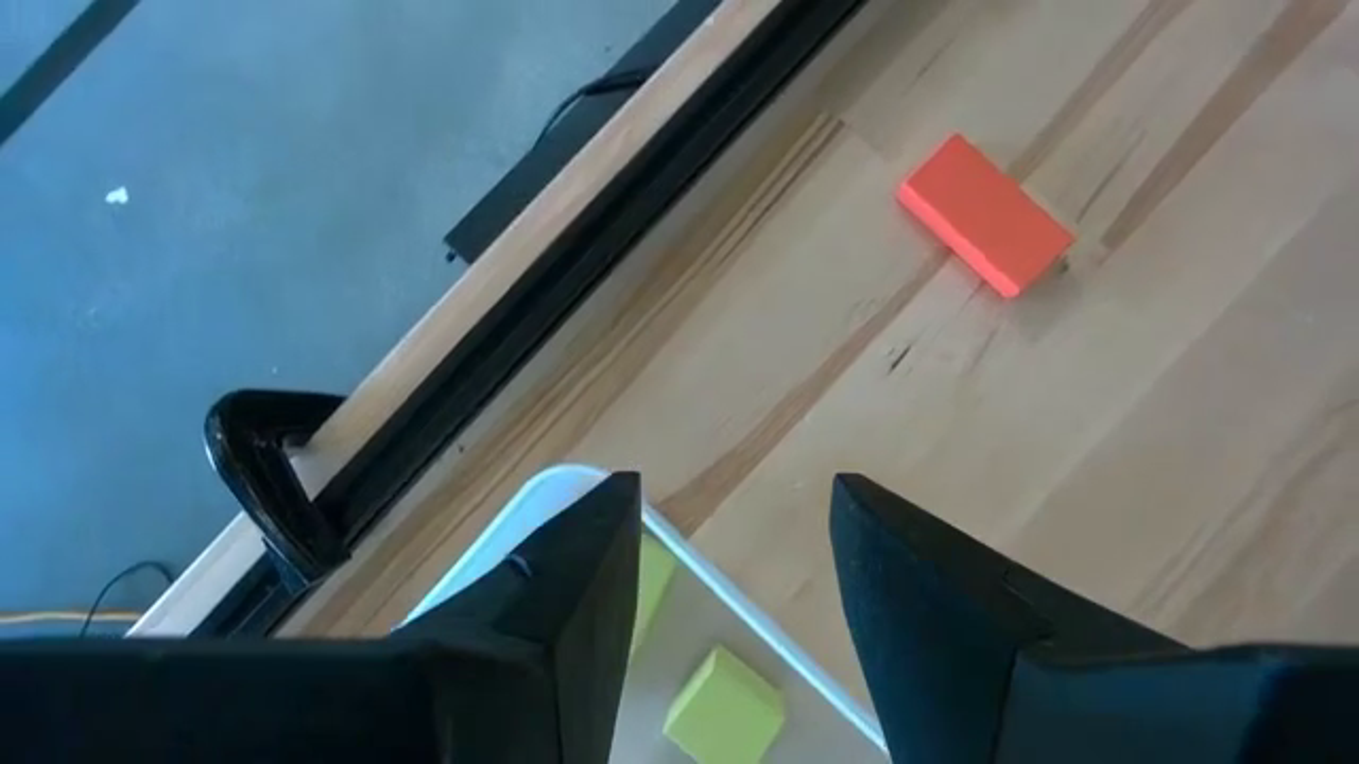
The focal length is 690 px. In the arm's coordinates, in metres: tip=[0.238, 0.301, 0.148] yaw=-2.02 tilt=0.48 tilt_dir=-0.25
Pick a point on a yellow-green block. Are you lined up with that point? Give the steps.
Yellow-green block: at (725, 720)
Where the gripper would land: (756, 487)
Gap right in the picture: about -0.011 m
Gap up in the picture: about -0.078 m
Picture right, in the arm's axes = (cos(yaw), sin(yaw)) = (cos(-2.02), sin(-2.02)) = (-0.434, -0.901)
Picture up, in the arm's axes = (-sin(yaw), cos(yaw)) = (0.901, -0.434)
Move = gap right * picture right + gap up * picture up = -0.011 * (-0.434, -0.901) + (-0.078) * (0.901, -0.434) = (-0.066, 0.044) m
New position = tip + move = (0.238, 0.301) + (-0.066, 0.044) = (0.172, 0.345) m
Length of the move = sqrt((-0.066)^2 + 0.044^2) = 0.079 m
Lined up (within 0.02 m)? 0.079 >= 0.02, so no
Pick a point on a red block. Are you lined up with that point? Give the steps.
Red block: at (960, 194)
Where the gripper would land: (756, 487)
Gap right in the picture: about 0.079 m
Gap up in the picture: about 0.109 m
Picture right, in the arm's axes = (cos(yaw), sin(yaw)) = (cos(-2.02), sin(-2.02)) = (-0.434, -0.901)
Picture up, in the arm's axes = (-sin(yaw), cos(yaw)) = (0.901, -0.434)
Move = gap right * picture right + gap up * picture up = 0.079 * (-0.434, -0.901) + 0.109 * (0.901, -0.434) = (0.064, -0.118) m
New position = tip + move = (0.238, 0.301) + (0.064, -0.118) = (0.302, 0.183) m
Length of the move = sqrt(0.064^2 + (-0.118)^2) = 0.134 m
Lined up (within 0.02 m)? 0.134 >= 0.02, so no
